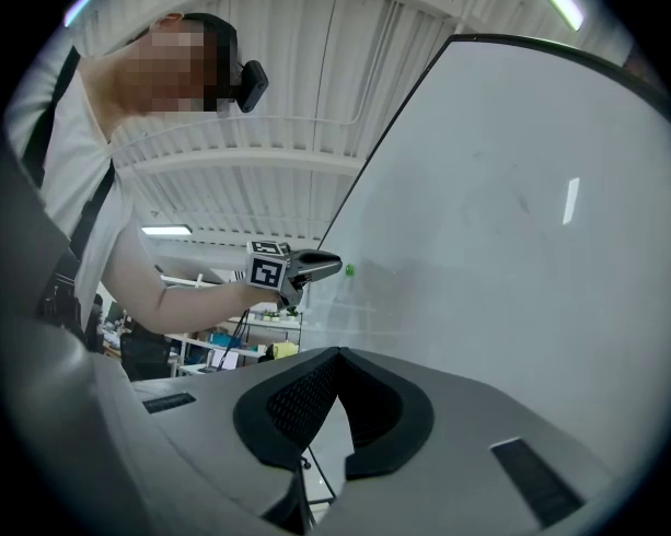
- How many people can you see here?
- There is one person in view.
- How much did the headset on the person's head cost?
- Can't tell from the photo
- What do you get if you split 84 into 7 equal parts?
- Each part is 12.
- Say the depth of the spot at pixel (356, 109). Give it in feet. A rough figure will do.
- Depth: 3 ft.
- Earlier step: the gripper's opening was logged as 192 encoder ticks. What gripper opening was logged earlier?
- The gripper's opening was logged as 192 encoder ticks.
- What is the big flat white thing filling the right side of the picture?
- A whiteboard
